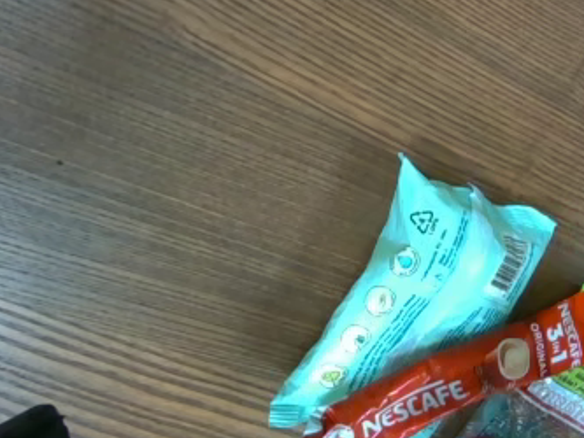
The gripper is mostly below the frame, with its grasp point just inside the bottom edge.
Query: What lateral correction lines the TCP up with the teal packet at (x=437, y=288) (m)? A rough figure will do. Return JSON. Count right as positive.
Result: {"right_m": 0.03}
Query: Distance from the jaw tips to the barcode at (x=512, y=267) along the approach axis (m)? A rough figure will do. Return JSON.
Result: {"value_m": 0.14}
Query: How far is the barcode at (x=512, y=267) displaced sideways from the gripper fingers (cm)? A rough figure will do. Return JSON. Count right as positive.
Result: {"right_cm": 7}
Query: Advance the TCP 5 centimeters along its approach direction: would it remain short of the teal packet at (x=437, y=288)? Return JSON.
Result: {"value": true}
